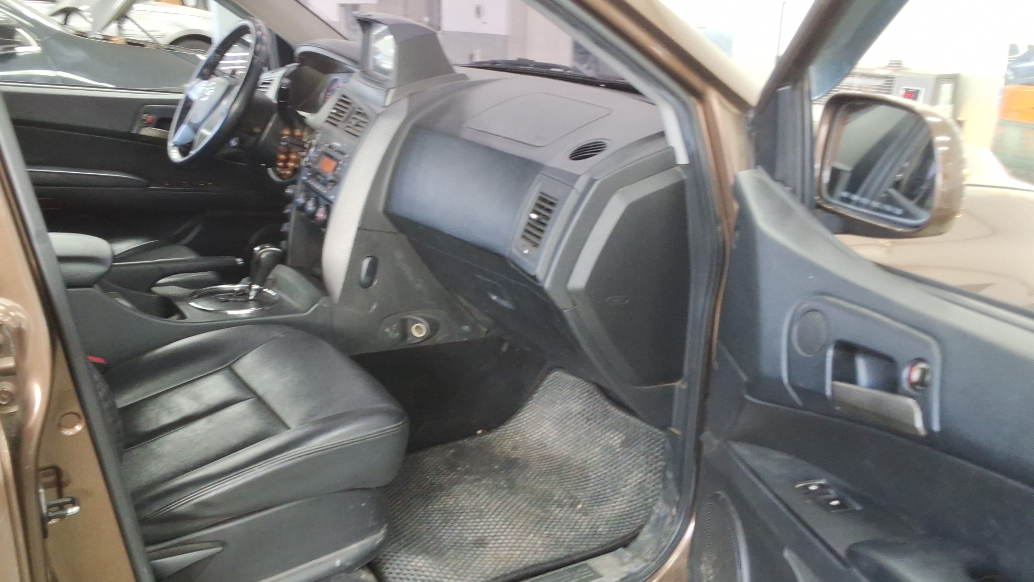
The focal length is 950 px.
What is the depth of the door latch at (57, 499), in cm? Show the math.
Edges: (39, 469), (64, 518)
Real size ≈ 6.5 cm
Size in pixels = √((64 - 39)² + (518 - 469)²) = 55 px
Depth = focal length · real size / size in pixels = 950 · 6.5 / 55 = 112.3 cm
